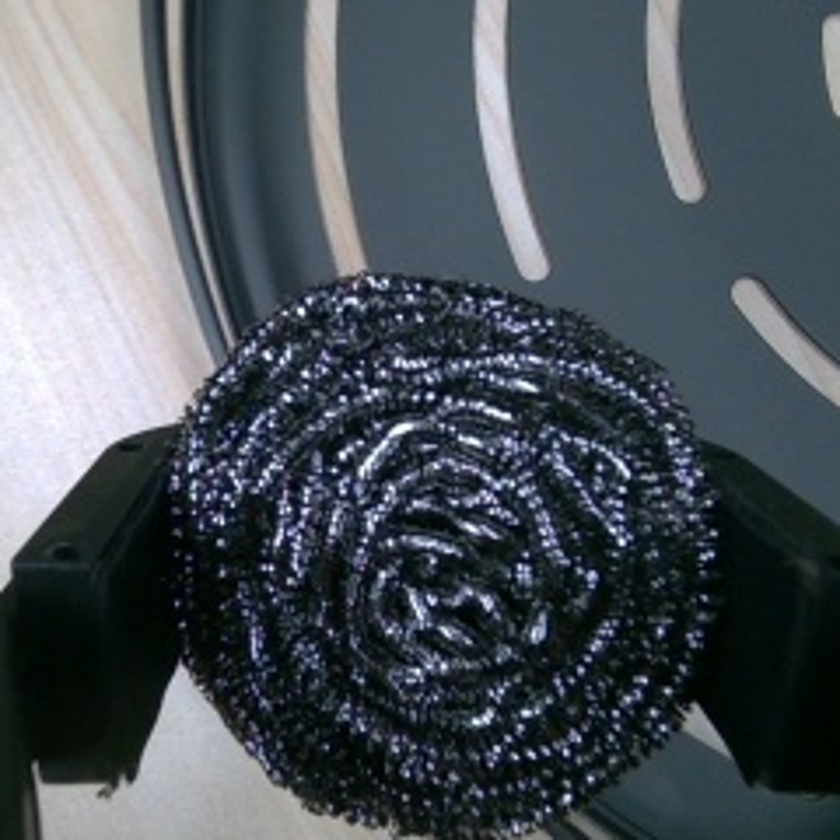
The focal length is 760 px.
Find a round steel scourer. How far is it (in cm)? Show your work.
Pixel: (446, 568)
Edge pixels: (180, 554), (712, 554)
Size in the image = 712 - 180 = 532 px
Real size ≈ 4.7 cm
Distance = focal length * real size / size in the image = 760 * 4.7 / 532 = 6.7 cm
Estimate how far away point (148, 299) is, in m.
0.183
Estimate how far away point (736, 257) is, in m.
0.175
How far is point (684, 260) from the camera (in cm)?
17.5
